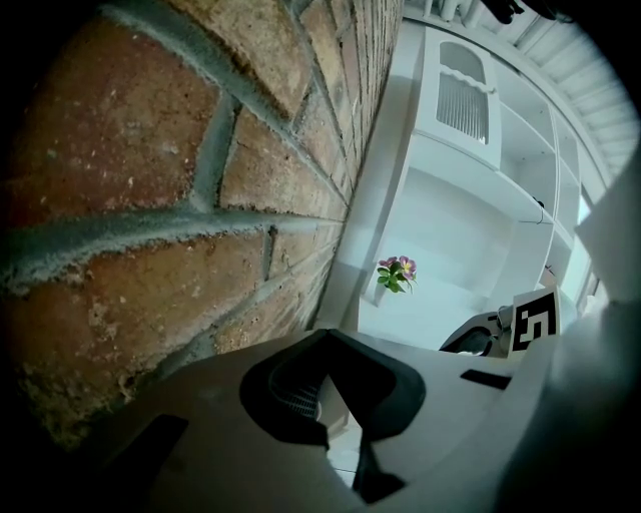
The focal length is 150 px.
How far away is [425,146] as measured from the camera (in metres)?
0.35

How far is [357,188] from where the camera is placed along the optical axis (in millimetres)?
639

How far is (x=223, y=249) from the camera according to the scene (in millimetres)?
65

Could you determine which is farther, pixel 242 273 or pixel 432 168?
pixel 432 168

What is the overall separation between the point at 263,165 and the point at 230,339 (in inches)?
4.44

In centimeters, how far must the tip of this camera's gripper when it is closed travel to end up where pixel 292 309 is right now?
13.9

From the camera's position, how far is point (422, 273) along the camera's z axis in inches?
27.21

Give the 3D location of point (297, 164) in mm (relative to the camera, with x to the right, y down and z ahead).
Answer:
(-19, -70, 104)

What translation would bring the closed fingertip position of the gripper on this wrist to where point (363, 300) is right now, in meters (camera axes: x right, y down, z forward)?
(0.104, 0.071, 0.302)

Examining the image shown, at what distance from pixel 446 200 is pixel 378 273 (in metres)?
0.56

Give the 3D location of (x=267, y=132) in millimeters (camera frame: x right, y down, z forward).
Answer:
(-28, -63, 62)

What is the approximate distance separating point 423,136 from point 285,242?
482mm

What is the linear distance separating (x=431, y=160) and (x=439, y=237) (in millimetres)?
381

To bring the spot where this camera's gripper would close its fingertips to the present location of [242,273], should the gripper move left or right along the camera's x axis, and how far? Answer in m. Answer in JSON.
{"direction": "left", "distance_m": 0.057}

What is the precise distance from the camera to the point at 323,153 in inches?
5.52

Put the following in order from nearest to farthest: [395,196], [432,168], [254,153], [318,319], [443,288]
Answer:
[254,153] < [395,196] < [432,168] < [443,288] < [318,319]

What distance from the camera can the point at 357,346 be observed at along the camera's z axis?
80 millimetres

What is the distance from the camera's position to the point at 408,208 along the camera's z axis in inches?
25.35

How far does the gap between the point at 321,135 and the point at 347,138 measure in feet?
0.40

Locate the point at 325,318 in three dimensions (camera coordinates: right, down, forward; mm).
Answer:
(10, 377, 883)

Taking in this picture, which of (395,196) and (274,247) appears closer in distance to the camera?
(274,247)

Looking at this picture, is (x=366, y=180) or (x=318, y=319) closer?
(x=366, y=180)

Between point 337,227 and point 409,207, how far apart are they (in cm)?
45.0

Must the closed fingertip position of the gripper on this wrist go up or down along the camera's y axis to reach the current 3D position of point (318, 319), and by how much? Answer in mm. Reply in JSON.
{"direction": "down", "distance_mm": 335}

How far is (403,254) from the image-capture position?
0.70 metres

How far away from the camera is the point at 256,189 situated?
0.07 metres

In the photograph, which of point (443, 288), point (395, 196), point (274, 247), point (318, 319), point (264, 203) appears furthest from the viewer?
point (318, 319)
